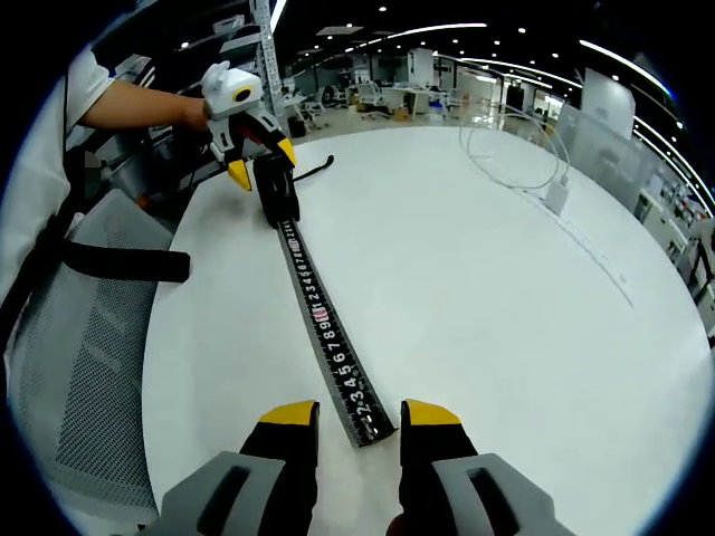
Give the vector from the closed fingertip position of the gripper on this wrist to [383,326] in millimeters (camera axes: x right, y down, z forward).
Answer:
(13, -28, 57)

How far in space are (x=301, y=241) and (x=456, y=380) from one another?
7.85 inches

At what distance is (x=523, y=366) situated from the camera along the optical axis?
0.147 meters

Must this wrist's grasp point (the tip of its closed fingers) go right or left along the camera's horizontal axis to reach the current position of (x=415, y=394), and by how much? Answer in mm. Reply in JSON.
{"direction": "right", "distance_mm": 32}

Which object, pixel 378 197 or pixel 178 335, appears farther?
pixel 378 197

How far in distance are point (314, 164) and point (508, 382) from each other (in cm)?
46.3

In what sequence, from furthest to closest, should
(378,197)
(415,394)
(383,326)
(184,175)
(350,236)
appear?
(184,175) > (378,197) > (350,236) > (383,326) > (415,394)

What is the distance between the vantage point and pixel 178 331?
0.187 meters

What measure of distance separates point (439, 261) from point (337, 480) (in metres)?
0.206

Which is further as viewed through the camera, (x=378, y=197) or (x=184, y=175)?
(x=184, y=175)

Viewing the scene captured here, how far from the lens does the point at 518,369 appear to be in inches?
5.80

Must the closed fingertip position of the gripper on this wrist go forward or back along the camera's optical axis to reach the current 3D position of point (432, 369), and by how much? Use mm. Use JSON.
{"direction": "forward", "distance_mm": 32}

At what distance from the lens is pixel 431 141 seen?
0.496 m

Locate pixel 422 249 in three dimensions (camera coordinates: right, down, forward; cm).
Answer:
(6.3, -3.5, 23.7)

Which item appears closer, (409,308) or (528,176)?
(409,308)

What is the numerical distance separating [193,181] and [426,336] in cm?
124.9

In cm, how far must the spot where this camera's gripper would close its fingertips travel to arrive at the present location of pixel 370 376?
3.2

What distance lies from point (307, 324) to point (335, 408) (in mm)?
71

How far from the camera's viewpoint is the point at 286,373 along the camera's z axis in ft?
0.528

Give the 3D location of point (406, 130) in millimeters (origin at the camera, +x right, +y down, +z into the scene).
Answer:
(128, -447, 573)

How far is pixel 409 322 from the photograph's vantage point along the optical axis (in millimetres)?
184

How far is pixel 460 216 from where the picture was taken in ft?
0.893

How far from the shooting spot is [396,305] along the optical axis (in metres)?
0.195

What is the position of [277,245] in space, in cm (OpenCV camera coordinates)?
(-9.7, -4.5, 25.9)

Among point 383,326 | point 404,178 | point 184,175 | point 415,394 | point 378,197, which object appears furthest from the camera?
point 184,175

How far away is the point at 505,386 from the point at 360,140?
0.584 meters

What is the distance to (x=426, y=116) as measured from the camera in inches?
138.47
